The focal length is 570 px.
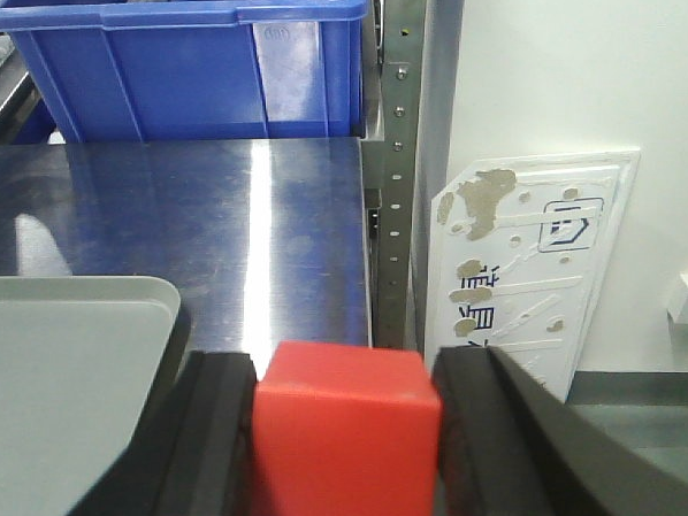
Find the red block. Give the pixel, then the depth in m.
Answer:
[344,420], 0.097 m

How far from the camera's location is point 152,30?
1.733 feet

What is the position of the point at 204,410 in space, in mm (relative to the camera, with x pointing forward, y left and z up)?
(92, 22, -24)

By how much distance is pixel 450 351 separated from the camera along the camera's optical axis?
0.11 m

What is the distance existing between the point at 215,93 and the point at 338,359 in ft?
1.72

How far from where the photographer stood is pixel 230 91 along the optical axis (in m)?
0.58

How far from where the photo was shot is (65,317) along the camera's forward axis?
39.8 centimetres

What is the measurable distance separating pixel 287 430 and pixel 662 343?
123.4 centimetres

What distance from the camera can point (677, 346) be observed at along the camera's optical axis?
1.15m

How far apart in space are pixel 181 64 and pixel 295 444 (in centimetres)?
53.2

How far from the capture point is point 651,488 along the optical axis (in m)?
0.07

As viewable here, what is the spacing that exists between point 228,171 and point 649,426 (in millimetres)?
1134

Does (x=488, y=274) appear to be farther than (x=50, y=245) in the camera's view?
Yes

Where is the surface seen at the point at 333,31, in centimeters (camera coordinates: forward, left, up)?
(53.7, 1.0, 21.7)

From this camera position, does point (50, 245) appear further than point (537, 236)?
No

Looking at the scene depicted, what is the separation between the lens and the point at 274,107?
1.959 feet

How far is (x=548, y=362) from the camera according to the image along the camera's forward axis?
1.13 meters

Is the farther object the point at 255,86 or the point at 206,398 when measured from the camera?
the point at 255,86
